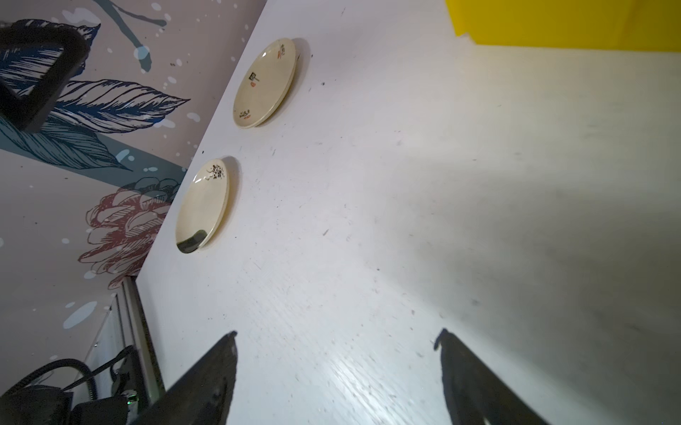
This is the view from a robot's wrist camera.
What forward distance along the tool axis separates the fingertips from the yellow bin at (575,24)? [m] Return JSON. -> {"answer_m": 0.114}
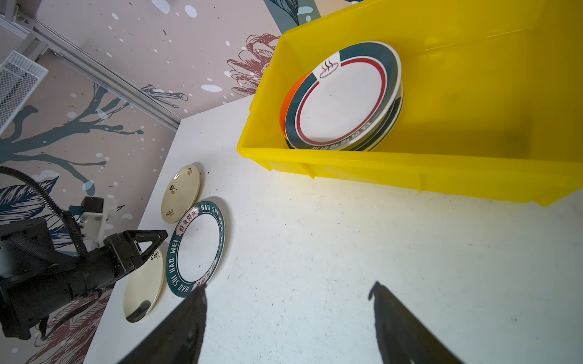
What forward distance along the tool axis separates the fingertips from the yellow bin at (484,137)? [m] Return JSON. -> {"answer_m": 0.177}
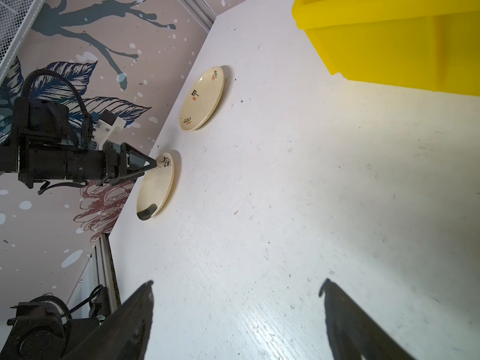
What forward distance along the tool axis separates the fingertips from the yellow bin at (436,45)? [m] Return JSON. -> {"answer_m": 0.089}
